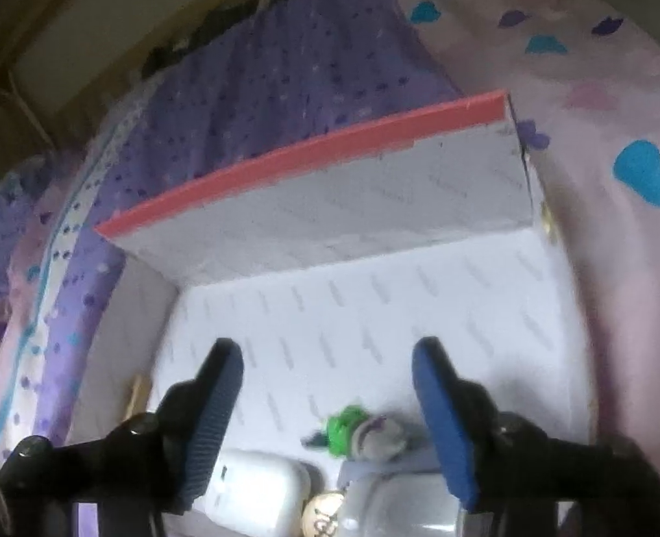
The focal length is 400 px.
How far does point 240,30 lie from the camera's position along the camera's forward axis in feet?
2.202

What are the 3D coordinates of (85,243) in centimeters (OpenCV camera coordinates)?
(-29.5, -2.6, 42.2)

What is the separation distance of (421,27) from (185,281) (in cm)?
36.9

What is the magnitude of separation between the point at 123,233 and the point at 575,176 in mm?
292

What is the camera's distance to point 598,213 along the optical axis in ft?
0.556

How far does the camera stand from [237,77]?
567 millimetres

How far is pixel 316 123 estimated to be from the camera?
354 millimetres

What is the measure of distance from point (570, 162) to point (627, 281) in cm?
8.9

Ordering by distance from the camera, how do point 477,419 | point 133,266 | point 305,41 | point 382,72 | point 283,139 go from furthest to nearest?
point 305,41 > point 283,139 > point 382,72 > point 133,266 > point 477,419

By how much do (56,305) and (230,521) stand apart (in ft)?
1.136

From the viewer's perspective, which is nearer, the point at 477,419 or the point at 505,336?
the point at 477,419

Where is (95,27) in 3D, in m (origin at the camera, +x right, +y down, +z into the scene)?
(-0.882, -0.883, 1.110)

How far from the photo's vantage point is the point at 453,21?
378 mm

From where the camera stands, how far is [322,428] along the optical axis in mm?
189

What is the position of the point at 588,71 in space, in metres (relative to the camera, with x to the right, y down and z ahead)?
(0.202, -0.149, 0.237)

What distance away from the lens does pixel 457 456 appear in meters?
0.077

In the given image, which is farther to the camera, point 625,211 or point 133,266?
point 133,266

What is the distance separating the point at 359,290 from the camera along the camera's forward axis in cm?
22.7

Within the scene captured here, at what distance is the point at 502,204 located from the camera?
178 millimetres

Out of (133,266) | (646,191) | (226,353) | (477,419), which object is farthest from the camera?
(133,266)

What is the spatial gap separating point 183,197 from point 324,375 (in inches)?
4.92

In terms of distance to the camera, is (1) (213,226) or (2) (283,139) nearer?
(1) (213,226)

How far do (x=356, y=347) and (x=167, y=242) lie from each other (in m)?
0.148
